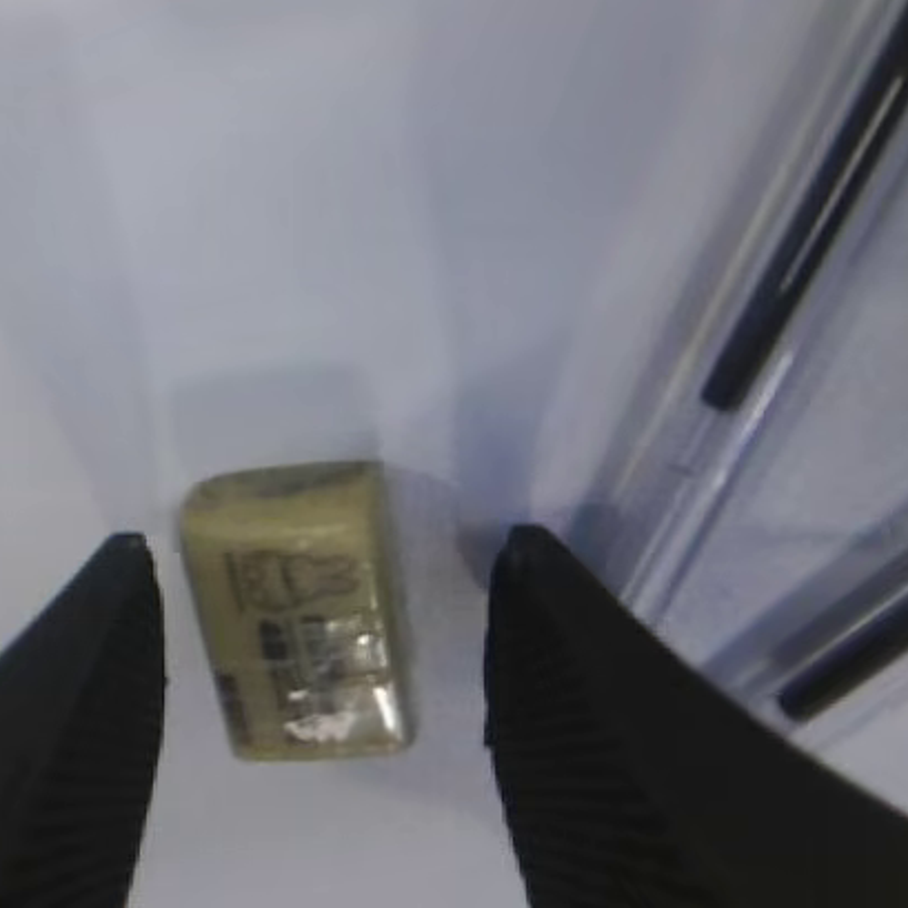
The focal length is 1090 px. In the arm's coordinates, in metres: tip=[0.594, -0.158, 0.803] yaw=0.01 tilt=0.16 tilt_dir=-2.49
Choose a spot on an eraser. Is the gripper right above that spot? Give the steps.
Eraser: pixel (296, 604)
Spot straight below the gripper: (316, 561)
Offset right in the image ~ -0.002 m
Offset up in the image ~ -0.003 m
Image right, in the arm's axes = (cos(yaw), sin(yaw)) = (cos(0.01), sin(0.01)) = (1.000, 0.010)
Image up, in the arm's axes = (-sin(yaw), cos(yaw)) = (-0.010, 1.000)
Move = offset right * image right + offset up * image up = -0.002 * (1.000, 0.010) + (-0.003) * (-0.010, 1.000) = (-0.002, -0.003) m
Goal = tip + move = (0.594, -0.158) + (-0.002, -0.003) = (0.592, -0.161) m
Length of the move = sqrt((-0.002)**2 + (-0.003)**2) = 0.004 m
Lined up (within 0.02 m)? 0.004 < 0.02, so yes
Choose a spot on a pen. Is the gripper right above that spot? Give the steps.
Pen: pixel (822, 267)
Spot straight below the gripper: (316, 561)
Offset right in the image ~ 0.049 m
Offset up in the image ~ 0.035 m
Image right, in the arm's axes = (cos(yaw), sin(yaw)) = (cos(0.01), sin(0.01)) = (1.000, 0.010)
Image up, in the arm's axes = (-sin(yaw), cos(yaw)) = (-0.010, 1.000)
Move = offset right * image right + offset up * image up = 0.049 * (1.000, 0.010) + 0.035 * (-0.010, 1.000) = (0.049, 0.035) m
Goal = tip + move = (0.594, -0.158) + (0.049, 0.035) = (0.643, -0.123) m
Length of the move = sqrt(0.049**2 + 0.035**2) = 0.060 m
Lined up (within 0.02 m)? 0.060 >= 0.02, so no
